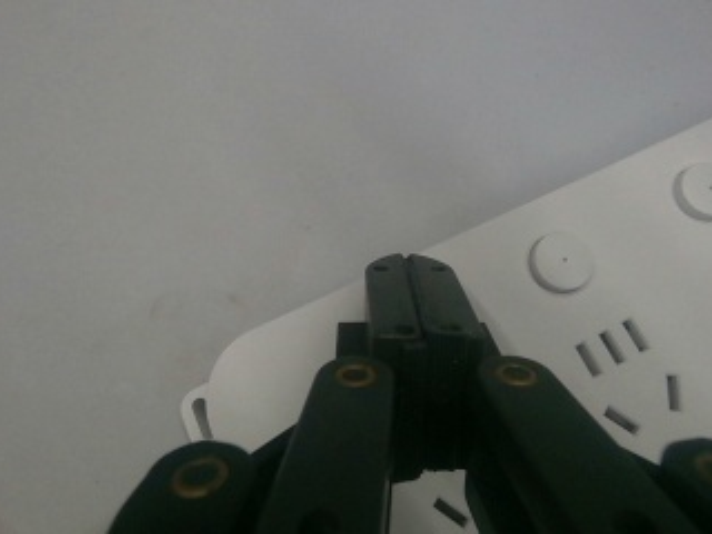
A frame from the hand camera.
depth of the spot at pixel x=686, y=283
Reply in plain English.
The spot at pixel x=686, y=283 sits about 4.5 inches away.
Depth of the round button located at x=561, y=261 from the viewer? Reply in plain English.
The camera is 4.5 inches from the round button located at x=561, y=261.
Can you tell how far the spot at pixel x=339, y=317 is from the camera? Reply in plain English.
Somewhere near 4.2 inches.
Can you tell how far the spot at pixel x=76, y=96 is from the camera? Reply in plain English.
Roughly 6.4 inches.
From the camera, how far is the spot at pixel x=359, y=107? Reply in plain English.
About 6.4 inches from the camera.
